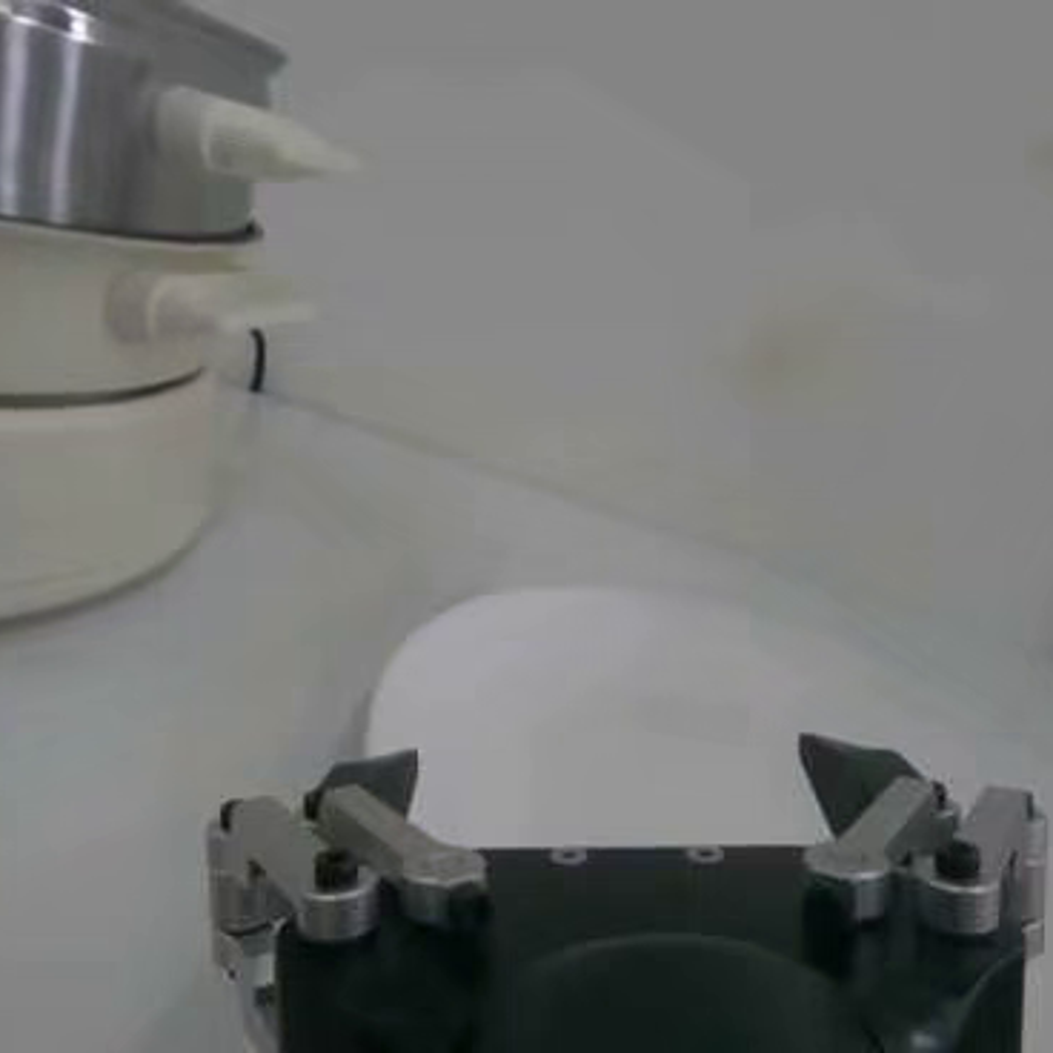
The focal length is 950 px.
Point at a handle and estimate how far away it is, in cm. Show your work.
Location: (230, 135)
Endpoints: (159, 118), (346, 171)
Size in pixels = √((346 − 159)² + (171 − 118)²) = 194 px
True size ≈ 6.7 cm
Distance from the camera = focal length × true size ÷ size in pixels = 950 × 6.7 ÷ 194 = 32.8 cm
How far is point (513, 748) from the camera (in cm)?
36.1
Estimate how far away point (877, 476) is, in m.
0.666
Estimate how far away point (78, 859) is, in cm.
26.4
